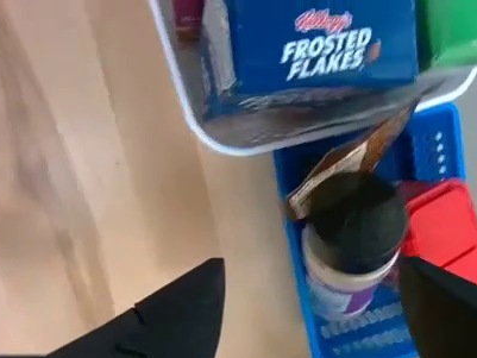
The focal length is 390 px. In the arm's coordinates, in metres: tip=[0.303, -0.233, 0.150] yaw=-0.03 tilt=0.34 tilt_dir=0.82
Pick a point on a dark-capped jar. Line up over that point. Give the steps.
Dark-capped jar: at (349, 238)
Where the gripper would land: (247, 214)
Error right in the image ≈ 0.026 m
Error up in the image ≈ 0.002 m
Image right, in the arm's axes = (cos(yaw), sin(yaw)) = (cos(-0.03), sin(-0.03)) = (1.000, -0.030)
Image up, in the arm's axes = (-sin(yaw), cos(yaw)) = (0.030, 1.000)
Move = error right × image right + error up × image up = 0.026 × (1.000, -0.030) + 0.002 × (0.030, 1.000) = (0.026, 0.001) m
Target = tip + move = (0.303, -0.233) + (0.026, 0.001) = (0.329, -0.232) m
Distance to move = √(0.026² + 0.001²) = 0.026 m
Lined up before moving (within 0.02 m)? 0.026 ≥ 0.02, so no
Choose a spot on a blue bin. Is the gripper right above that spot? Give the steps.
Blue bin: at (428, 167)
Where the gripper would land: (247, 214)
Error right in the image ≈ 0.115 m
Error up in the image ≈ 0.032 m
Image right, in the arm's axes = (cos(yaw), sin(yaw)) = (cos(-0.03), sin(-0.03)) = (1.000, -0.030)
Image up, in the arm's axes = (-sin(yaw), cos(yaw)) = (0.030, 1.000)
Move = error right × image right + error up × image up = 0.115 × (1.000, -0.030) + 0.032 × (0.030, 1.000) = (0.116, 0.029) m
Target = tip + move = (0.303, -0.233) + (0.116, 0.029) = (0.419, -0.204) m
Distance to move = √(0.116² + 0.029²) = 0.120 m
Lined up (within 0.02 m)? 0.120 ≥ 0.02, so no
